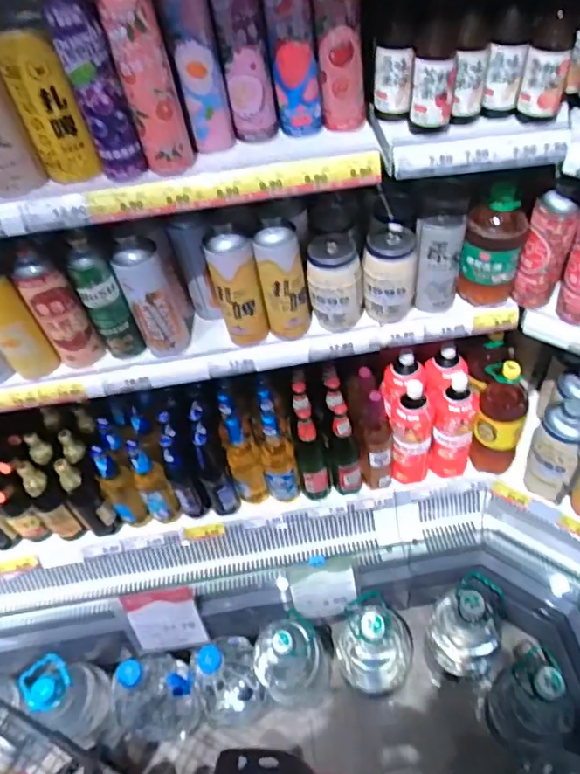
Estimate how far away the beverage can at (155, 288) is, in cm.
98.4
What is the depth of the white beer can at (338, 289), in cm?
100.5
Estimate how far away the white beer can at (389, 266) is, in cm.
102.7
